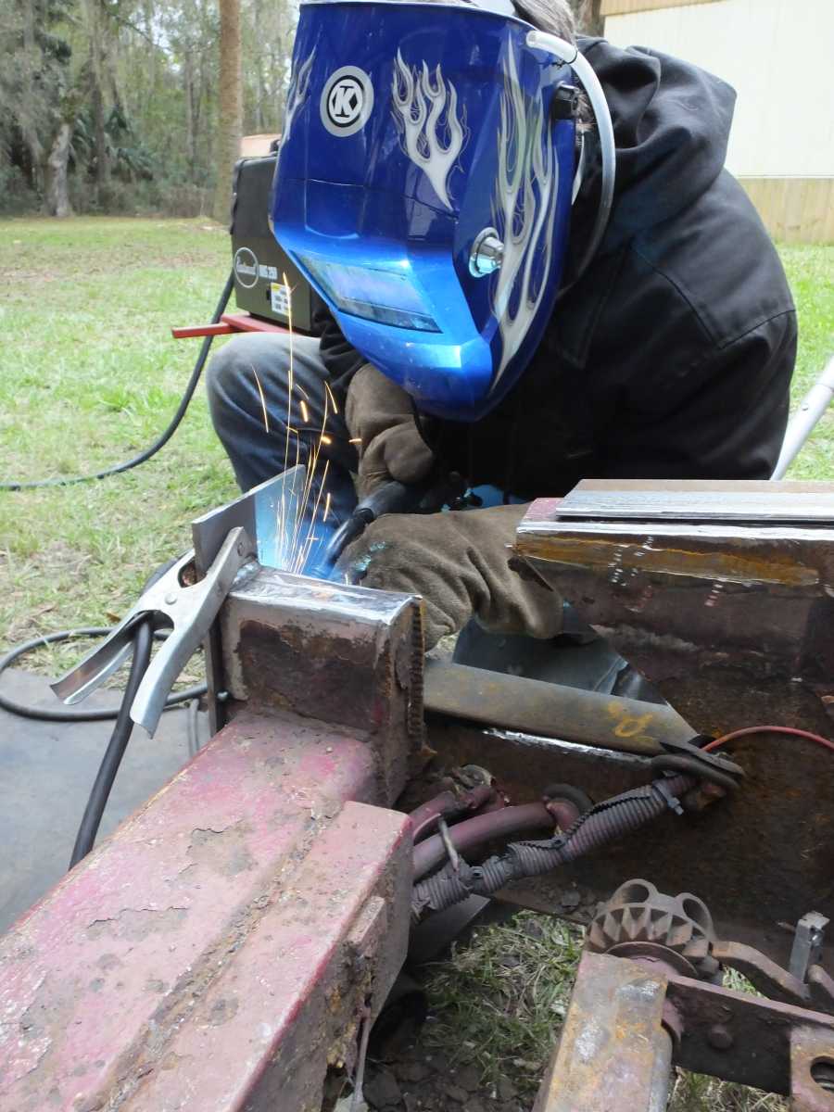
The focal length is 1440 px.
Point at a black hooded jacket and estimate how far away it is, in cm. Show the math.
Position in the image: (645, 312)
Edges: (562, 493), (722, 82)
Span in pixels = sqrt((722 - 562)^2 + (493 - 82)^2) = 441 px
Real span: about 43.0 cm
Depth = focal length * real span / span in pixels = 1440 * 43.0 / 441 = 140.4 cm
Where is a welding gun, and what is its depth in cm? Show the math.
Position in the image: (395, 505)
Edges: (322, 560), (461, 477)
Span in pixels = sqrt((461 - 322)^2 + (560 - 477)^2) = 162 px
Real span: about 16.9 cm
Depth = focal length * real span / span in pixels = 1440 * 16.9 / 162 = 150.2 cm
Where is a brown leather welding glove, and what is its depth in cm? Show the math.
Position in the image: (455, 571)
Edges: (355, 541), (560, 606)
Span in pixels = sqrt((560 - 355)^2 + (606 - 541)^2) = 215 px
Real span: about 19.3 cm
Depth = focal length * real span / span in pixels = 1440 * 19.3 / 215 = 129.3 cm
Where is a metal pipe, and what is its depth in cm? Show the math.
Position in the image: (551, 708)
Edges: (424, 684), (691, 735)
Span in pixels = sqrt((691 - 424)^2 + (735 - 684)^2) = 272 px
Real span: about 22.4 cm
Depth = focal length * real span / span in pixels = 1440 * 22.4 / 272 = 118.6 cm
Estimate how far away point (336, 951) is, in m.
0.890
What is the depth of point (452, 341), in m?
1.203
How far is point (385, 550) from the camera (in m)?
1.278
